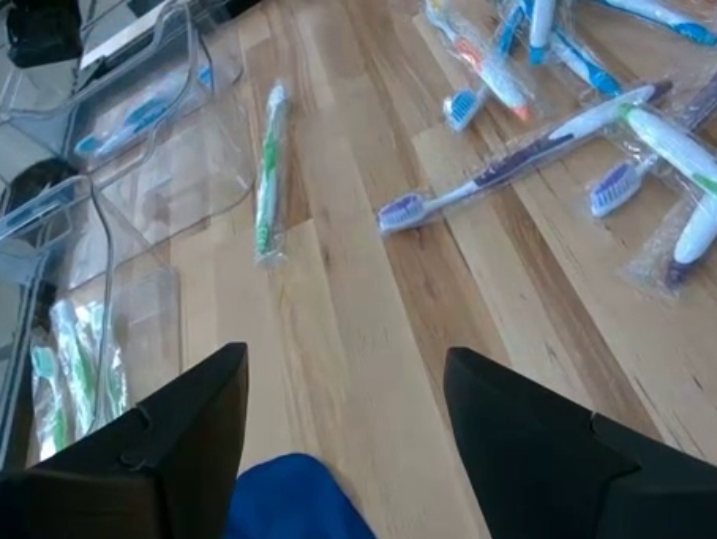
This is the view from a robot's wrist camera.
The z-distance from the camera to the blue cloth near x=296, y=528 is 27 centimetres.
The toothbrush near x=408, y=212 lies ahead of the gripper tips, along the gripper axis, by 24 centimetres.
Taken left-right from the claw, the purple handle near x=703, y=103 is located 21 centimetres right.
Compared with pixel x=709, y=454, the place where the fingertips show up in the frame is higher.
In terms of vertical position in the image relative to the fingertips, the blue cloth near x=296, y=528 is further down.
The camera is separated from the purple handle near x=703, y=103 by 28 centimetres.
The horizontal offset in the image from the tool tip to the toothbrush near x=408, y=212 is 6 centimetres right.
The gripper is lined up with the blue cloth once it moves 2 centimetres left and 15 centimetres down.
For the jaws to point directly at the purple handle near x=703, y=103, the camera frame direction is up.
